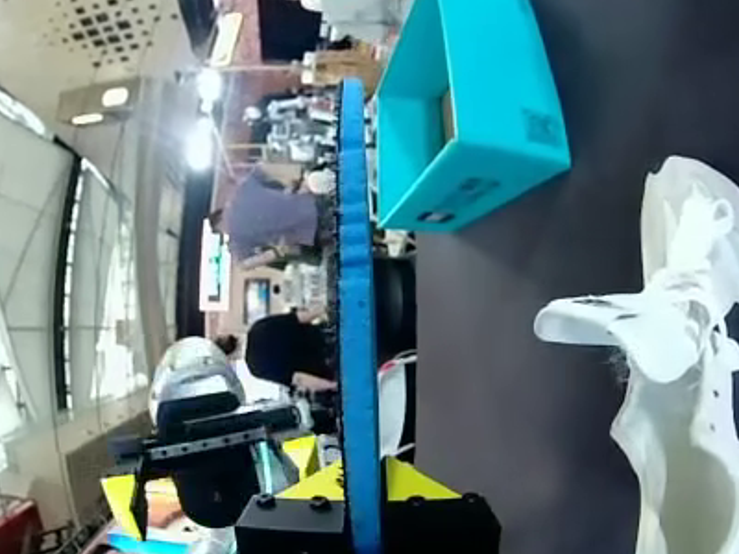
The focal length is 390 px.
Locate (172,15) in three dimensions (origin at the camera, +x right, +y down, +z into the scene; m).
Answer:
(-3.158, -4.375, 4.702)

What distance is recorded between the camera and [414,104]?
0.749 meters

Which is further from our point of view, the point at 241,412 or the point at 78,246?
the point at 78,246

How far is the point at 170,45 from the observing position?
498.5 centimetres

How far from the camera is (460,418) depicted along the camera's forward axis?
2.134ft

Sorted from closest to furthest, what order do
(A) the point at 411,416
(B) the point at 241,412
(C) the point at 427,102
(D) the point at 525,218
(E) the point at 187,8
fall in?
(B) the point at 241,412
(D) the point at 525,218
(C) the point at 427,102
(A) the point at 411,416
(E) the point at 187,8

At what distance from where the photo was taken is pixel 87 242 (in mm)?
5011

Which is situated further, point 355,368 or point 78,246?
point 78,246

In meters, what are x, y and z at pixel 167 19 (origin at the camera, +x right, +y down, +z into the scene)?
(-3.248, -4.318, 4.698)

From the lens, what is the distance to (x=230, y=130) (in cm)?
559.7

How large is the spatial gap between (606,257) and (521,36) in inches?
11.41

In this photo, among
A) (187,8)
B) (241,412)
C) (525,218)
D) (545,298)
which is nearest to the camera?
(241,412)

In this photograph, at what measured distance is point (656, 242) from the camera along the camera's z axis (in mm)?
205

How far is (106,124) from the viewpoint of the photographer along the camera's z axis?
4.946 m

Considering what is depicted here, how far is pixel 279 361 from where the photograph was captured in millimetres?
2098

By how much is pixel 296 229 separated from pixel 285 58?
13.926ft

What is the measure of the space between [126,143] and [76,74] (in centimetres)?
168.2

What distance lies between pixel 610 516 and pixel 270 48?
21.439ft

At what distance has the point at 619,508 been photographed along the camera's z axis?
0.852 ft

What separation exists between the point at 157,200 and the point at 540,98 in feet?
21.752

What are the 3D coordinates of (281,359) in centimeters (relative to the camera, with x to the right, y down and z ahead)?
(-49.2, 45.4, 210.2)

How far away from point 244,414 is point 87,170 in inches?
264.72

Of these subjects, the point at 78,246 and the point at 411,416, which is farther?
the point at 78,246
